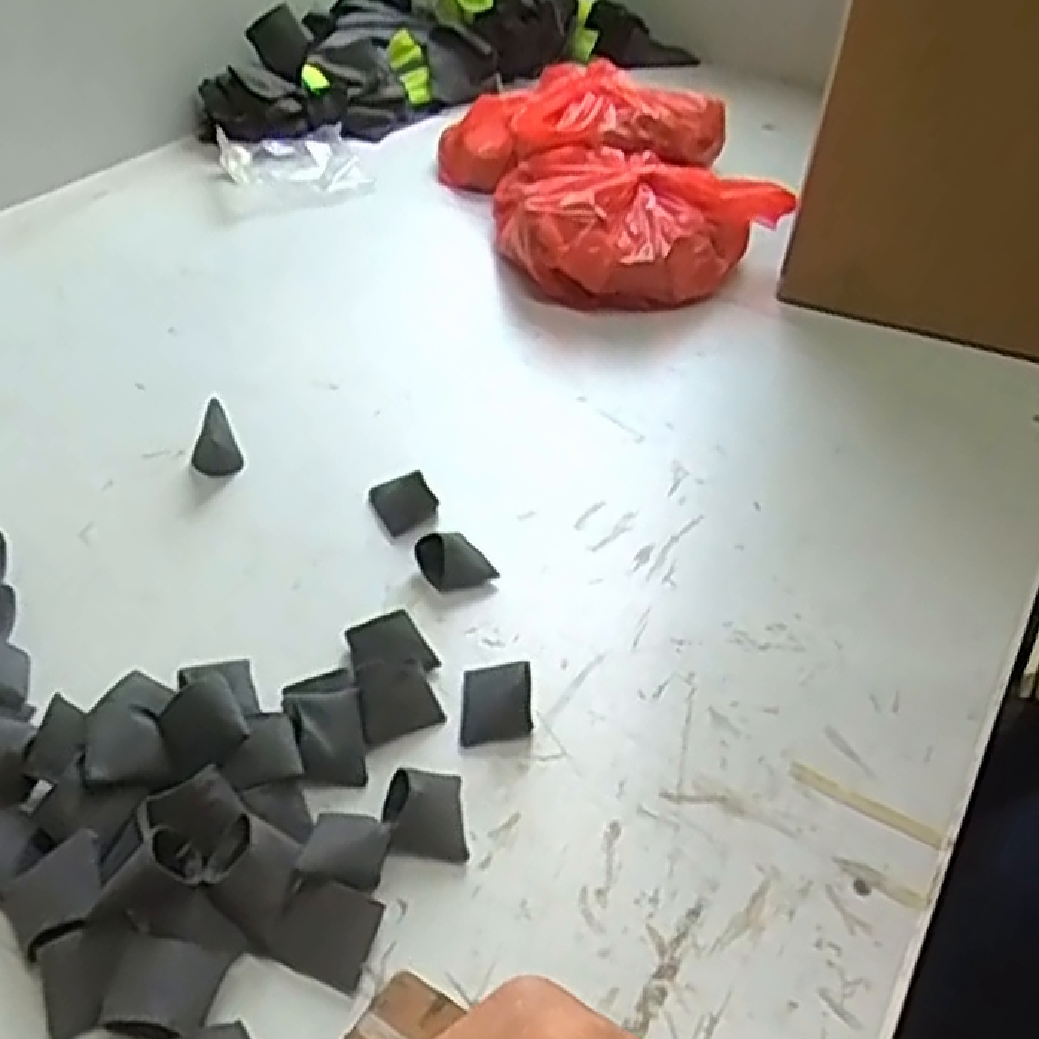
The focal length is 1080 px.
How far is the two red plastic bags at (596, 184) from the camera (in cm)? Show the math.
Endpoints: (541, 75), (716, 293)
True span ~ 25.1 cm
Apparent span = sqrt((716 - 541)**2 + (293 - 75)**2) = 280 px
Distance from the camera = focal length * true span / apparent span = 1080 * 25.1 / 280 = 96.8 cm
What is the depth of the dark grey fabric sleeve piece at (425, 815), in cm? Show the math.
Endpoints: (425, 770), (425, 858)
True span ~ 4.0 cm
Apparent span = 858 - 770 = 88 px
Distance from the camera = focal length * true span / apparent span = 1080 * 4.0 / 88 = 49.1 cm
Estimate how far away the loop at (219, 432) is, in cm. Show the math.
Endpoints: (217, 397), (217, 477)
True span ~ 5.1 cm
Apparent span = 477 - 397 = 80 px
Distance from the camera = focal length * true span / apparent span = 1080 * 5.1 / 80 = 68.8 cm
